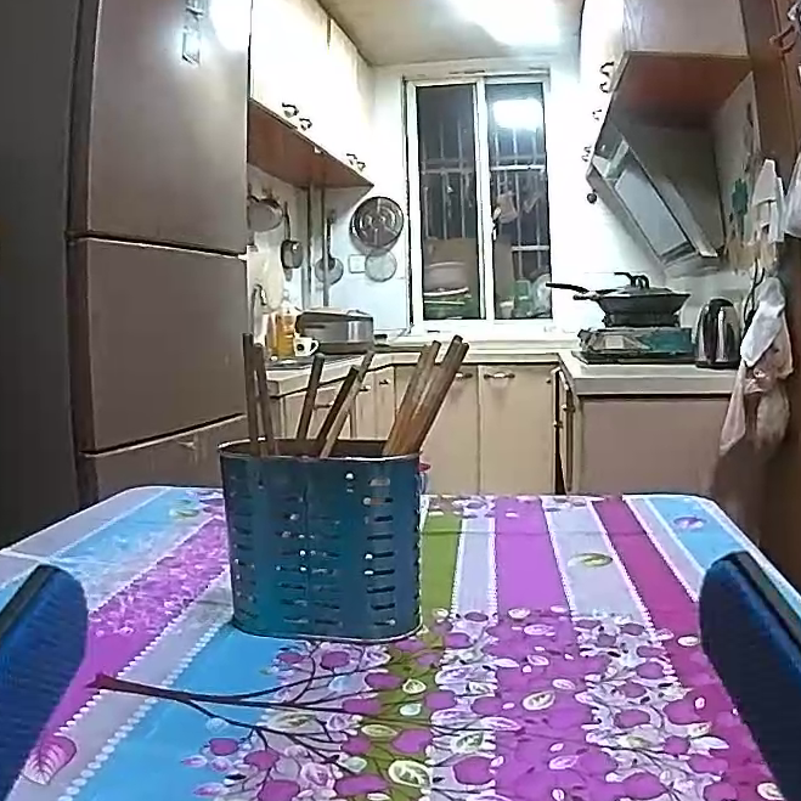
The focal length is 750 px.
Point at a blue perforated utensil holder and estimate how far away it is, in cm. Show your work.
Position in the image: (319, 532)
Endpoints: (230, 542), (417, 540)
Size in the image = √((417 - 230)² + (542 - 540)²) = 187 px
Actual size ≈ 13.9 cm
Depth = focal length × actual size / size in the image = 750 × 13.9 / 187 = 55.7 cm
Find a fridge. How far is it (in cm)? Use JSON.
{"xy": [83, 77], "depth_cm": 109.9}
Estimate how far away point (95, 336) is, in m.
1.126
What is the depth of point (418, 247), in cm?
398.5
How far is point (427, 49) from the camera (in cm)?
357.8
